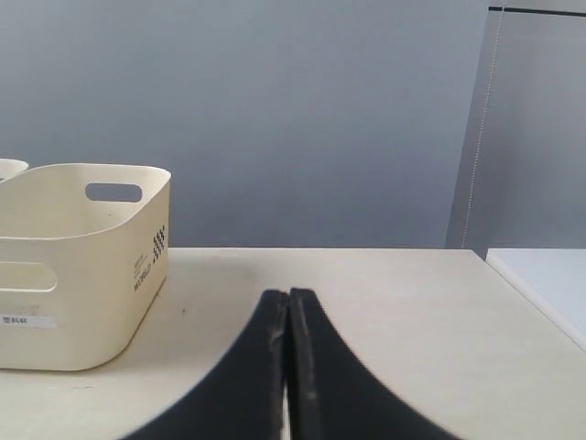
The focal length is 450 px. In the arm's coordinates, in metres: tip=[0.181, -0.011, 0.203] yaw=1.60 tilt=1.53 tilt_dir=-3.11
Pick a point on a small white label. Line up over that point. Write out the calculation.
Small white label: at (27, 321)
Spot straight below the gripper: below the picture
Error right in the picture ≈ -0.231 m
Error up in the picture ≈ 0.241 m
Picture right, in the arm's axes = (cos(yaw), sin(yaw)) = (cos(1.60), sin(1.60)) = (-0.029, 1.000)
Picture up, in the arm's axes = (-sin(yaw), cos(yaw)) = (-1.000, -0.029)
Move = error right × picture right + error up × picture up = -0.231 × (-0.029, 1.000) + 0.241 × (-1.000, -0.029) = (-0.234, -0.238) m
Target = tip + move = (0.181, -0.011) + (-0.234, -0.238) = (-0.053, -0.249) m
Length of the move = √((-0.234)² + (-0.238)²) = 0.334 m
Lined up already (within 0.02 m)? 0.334 ≥ 0.02, so no
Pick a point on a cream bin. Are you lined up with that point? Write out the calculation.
Cream bin: at (83, 276)
Spot straight below the gripper: below the picture
Error right in the picture ≈ -0.176 m
Error up in the picture ≈ 0.245 m
Picture right, in the arm's axes = (cos(yaw), sin(yaw)) = (cos(1.60), sin(1.60)) = (-0.029, 1.000)
Picture up, in the arm's axes = (-sin(yaw), cos(yaw)) = (-1.000, -0.029)
Move = error right × picture right + error up × picture up = -0.176 × (-0.029, 1.000) + 0.245 × (-1.000, -0.029) = (-0.240, -0.183) m
Target = tip + move = (0.181, -0.011) + (-0.240, -0.183) = (-0.059, -0.194) m
Length of the move = √((-0.240)² + (-0.183)²) = 0.302 m
Lined up (within 0.02 m)? 0.302 ≥ 0.02, so no
